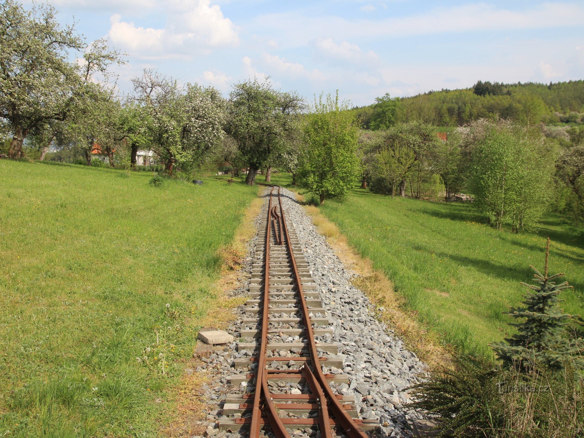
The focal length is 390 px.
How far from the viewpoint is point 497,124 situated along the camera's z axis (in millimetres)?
53714

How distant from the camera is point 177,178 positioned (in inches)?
1307

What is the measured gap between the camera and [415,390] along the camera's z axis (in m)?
5.18

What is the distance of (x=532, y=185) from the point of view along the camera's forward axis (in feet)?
110

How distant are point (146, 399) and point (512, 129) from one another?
5157cm

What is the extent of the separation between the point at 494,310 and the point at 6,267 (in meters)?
13.9

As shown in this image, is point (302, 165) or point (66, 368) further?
point (302, 165)

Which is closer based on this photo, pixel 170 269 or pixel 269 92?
pixel 170 269

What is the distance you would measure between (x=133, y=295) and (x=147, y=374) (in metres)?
3.22

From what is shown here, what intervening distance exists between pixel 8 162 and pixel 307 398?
2840 centimetres

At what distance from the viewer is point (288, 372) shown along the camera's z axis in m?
6.10

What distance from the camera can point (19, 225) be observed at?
11.8 m

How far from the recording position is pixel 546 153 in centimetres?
4438

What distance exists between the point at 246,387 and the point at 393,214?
3161 cm

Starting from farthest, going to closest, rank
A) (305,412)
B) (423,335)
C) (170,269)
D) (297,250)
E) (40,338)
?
(297,250)
(170,269)
(423,335)
(40,338)
(305,412)

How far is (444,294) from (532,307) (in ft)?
23.6

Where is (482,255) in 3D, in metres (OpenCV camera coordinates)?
(10.61, 2.05, 21.86)

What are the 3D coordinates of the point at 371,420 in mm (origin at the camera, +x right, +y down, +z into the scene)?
(994, 2513, 4855)

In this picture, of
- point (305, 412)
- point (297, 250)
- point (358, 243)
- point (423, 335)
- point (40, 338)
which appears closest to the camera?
point (305, 412)

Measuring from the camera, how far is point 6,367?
5424 mm

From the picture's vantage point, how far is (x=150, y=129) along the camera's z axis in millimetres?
33546

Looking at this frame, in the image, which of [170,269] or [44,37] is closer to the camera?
[170,269]

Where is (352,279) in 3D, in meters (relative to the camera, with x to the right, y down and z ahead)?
(1.82, 1.82, 11.71)
